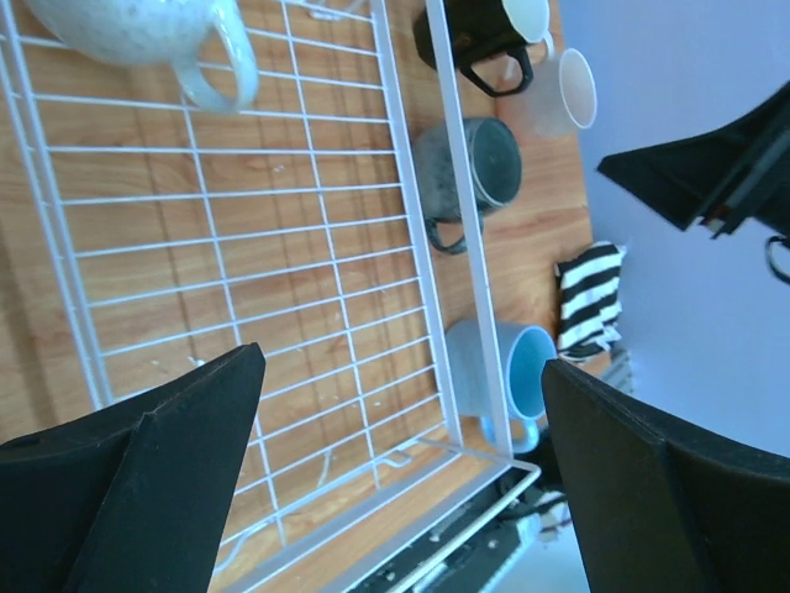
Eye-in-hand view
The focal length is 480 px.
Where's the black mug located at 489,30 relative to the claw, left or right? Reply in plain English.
My answer: right.
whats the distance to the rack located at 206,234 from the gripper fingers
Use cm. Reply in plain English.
About 23.8 cm straight-line.
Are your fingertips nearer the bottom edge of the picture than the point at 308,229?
Yes.
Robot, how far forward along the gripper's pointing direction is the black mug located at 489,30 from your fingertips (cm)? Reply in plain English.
37.4 cm in the pointing direction.
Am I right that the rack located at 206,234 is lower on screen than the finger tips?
No.
